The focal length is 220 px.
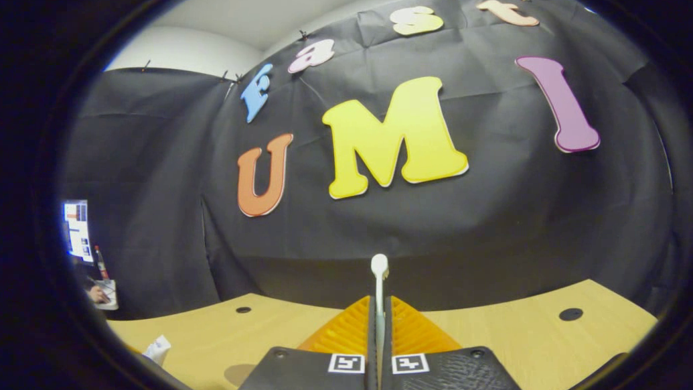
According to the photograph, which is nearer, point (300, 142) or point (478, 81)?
point (478, 81)

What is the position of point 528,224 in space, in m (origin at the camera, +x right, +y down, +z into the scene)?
(0.366, 0.066, 0.315)

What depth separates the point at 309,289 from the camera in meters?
0.546

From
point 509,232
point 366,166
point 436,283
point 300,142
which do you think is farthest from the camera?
point 300,142

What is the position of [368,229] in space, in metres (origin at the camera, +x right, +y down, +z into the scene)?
(0.051, 0.092, 0.494)

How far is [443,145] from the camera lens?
1.379 feet

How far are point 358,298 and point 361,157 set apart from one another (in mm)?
409

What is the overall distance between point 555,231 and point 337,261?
20.68 inches

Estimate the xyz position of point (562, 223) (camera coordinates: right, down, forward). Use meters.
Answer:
(0.445, 0.062, 0.269)

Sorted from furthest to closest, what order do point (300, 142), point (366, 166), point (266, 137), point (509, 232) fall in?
point (266, 137)
point (300, 142)
point (366, 166)
point (509, 232)

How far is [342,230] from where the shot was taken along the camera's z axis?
0.527 metres

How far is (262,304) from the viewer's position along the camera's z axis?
22.61 inches

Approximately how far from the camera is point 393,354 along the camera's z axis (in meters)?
0.066

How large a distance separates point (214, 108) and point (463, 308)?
1.452 m

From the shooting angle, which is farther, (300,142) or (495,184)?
(300,142)

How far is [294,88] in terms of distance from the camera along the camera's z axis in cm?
71.3

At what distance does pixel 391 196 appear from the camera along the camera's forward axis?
47.6cm

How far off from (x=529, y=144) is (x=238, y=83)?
133.5 cm

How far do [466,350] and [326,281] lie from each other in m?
0.516

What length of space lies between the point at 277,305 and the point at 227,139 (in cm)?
81.9

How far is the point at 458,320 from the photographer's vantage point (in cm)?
33.3

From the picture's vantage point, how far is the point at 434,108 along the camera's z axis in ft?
1.429

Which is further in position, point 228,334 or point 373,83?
point 373,83
